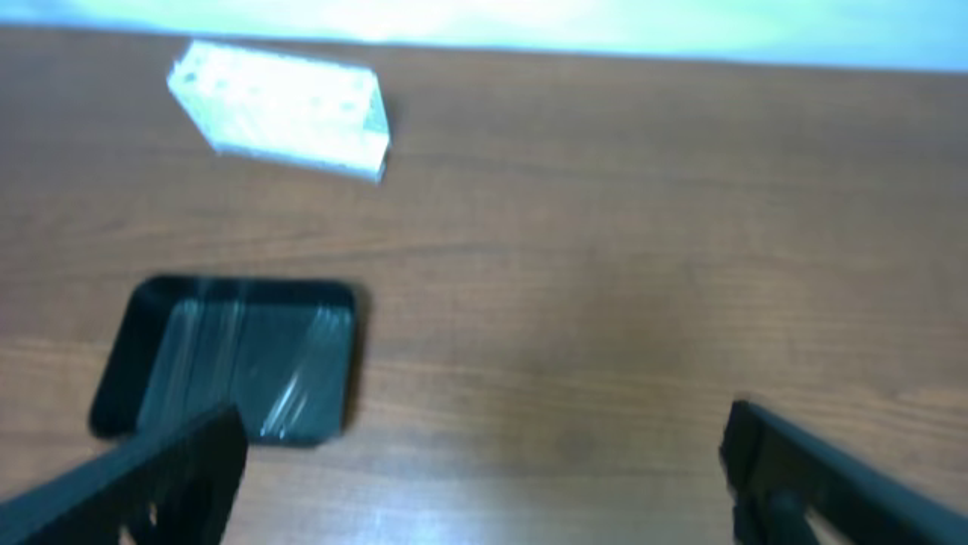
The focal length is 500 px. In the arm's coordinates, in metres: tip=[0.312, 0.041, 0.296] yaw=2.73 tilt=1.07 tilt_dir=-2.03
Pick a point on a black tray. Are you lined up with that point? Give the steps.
Black tray: pixel (239, 341)
Spot straight below the gripper: (480, 500)
Offset right in the picture ≈ -0.208 m
Offset up in the picture ≈ 0.116 m
Picture right, in the arm's axes = (cos(yaw), sin(yaw)) = (cos(2.73), sin(2.73)) = (-0.916, 0.400)
Picture up, in the arm's axes = (-sin(yaw), cos(yaw)) = (-0.400, -0.916)
Move = offset right × picture right + offset up × picture up = -0.208 × (-0.916, 0.400) + 0.116 × (-0.400, -0.916) = (0.144, -0.189) m
New position = tip + move = (0.312, 0.041) + (0.144, -0.189) = (0.456, -0.148) m
Distance to move = √(0.144² + (-0.189)²) = 0.238 m
Lined up (within 0.02 m)? 0.238 ≥ 0.02, so no
